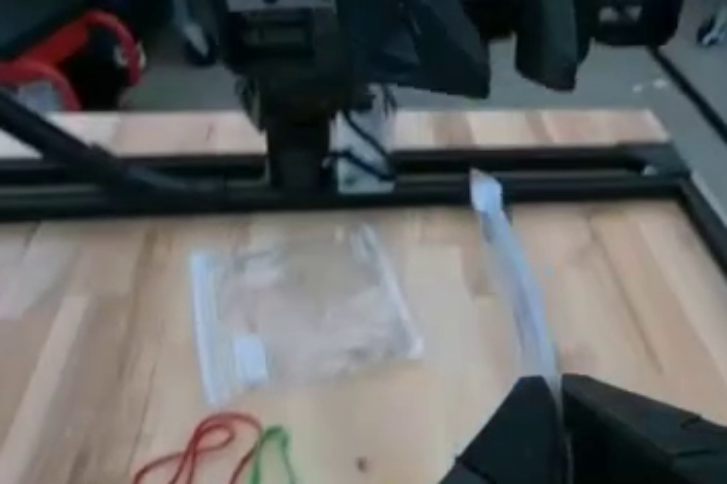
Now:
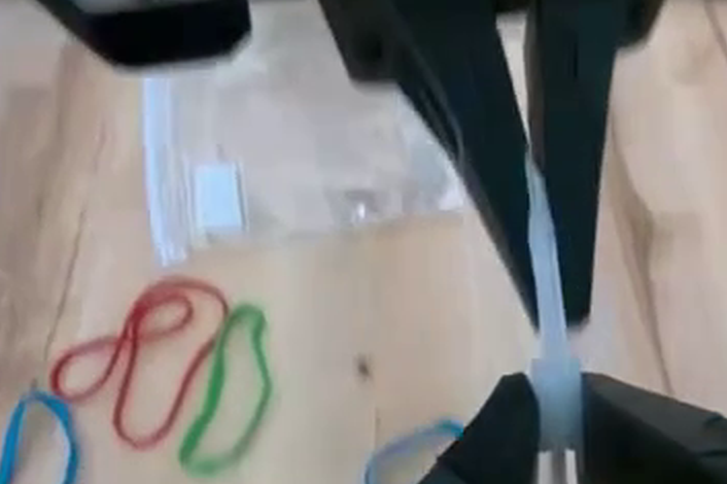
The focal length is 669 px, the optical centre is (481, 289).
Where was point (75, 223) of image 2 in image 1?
[147, 381]
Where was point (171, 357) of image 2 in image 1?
[221, 464]
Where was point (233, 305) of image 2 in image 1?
[265, 428]
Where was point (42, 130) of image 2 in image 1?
[121, 322]
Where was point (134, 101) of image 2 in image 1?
[188, 295]
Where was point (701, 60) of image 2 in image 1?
[583, 252]
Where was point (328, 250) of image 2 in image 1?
[331, 389]
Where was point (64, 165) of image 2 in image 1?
[138, 344]
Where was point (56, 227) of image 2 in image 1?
[134, 385]
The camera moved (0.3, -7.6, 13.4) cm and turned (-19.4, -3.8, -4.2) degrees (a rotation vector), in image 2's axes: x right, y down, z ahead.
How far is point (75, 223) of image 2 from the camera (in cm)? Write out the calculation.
Match in image 1: (147, 381)
Lens distortion: small
Corrected for the turn = (147, 381) rotated by (19.4, 3.8, 4.2) degrees = (198, 130)
Shift in x = 198 - 75 = 123 px
Pixels from centre = 198 - 481 = -283 px
Depth = (focal length * move right - pixels from centre * move ahead) / shift = (669 * 0.3 - (-283) * 13.4) / 123 = (200.7 - (-3792.2)) / 123 = 3992.9 / 123 = 32.5 cm
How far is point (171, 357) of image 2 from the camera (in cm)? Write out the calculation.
Match in image 1: (221, 464)
Lens distortion: small
Corrected for the turn = (221, 464) rotated by (19.4, 3.8, 4.2) degrees = (273, 215)
Shift in y = 215 - 357 = -142 px
Pixels from centre = 215 - 289 = -74 px
Depth = (focal length * move down - pixels from centre * move ahead) / shift = (669 * (-7.6) - (-74) * 13.4) / (-142) = (-5084.4 - (-991.6)) / (-142) = -4092.8 / (-142) = 28.8 cm
